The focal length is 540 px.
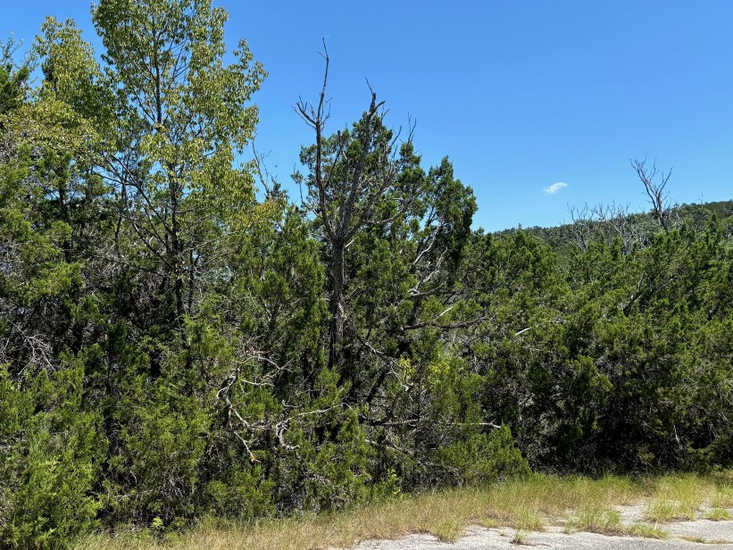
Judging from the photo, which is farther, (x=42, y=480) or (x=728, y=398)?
(x=728, y=398)

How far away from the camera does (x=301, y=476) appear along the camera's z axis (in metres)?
8.04

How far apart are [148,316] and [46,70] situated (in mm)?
4585

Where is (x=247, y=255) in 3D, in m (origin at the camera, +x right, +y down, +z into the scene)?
(-1.98, -0.32, 8.90)

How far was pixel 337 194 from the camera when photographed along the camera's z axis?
11.4 meters

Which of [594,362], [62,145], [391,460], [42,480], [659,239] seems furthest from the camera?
[659,239]

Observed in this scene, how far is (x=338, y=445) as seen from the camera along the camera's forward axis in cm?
841

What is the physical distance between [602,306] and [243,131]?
26.3 feet

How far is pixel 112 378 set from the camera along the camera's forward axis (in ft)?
25.4

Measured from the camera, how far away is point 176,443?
7.18 meters

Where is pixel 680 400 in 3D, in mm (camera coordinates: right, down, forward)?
(6210, 2473, 10986)

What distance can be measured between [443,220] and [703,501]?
692 centimetres

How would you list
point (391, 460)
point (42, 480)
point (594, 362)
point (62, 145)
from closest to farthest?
1. point (42, 480)
2. point (62, 145)
3. point (391, 460)
4. point (594, 362)

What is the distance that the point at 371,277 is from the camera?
1023 cm

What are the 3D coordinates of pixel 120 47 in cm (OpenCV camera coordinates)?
(-411, -380, 876)

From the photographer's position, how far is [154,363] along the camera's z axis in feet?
28.6

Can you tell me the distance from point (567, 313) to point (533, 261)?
131 centimetres

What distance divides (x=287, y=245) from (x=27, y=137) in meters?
4.06

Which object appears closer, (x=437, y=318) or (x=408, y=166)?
(x=437, y=318)

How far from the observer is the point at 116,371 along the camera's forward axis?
7826 mm

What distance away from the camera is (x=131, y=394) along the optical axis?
7.60m

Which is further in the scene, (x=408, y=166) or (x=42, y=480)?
(x=408, y=166)

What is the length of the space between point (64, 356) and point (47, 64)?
5173mm
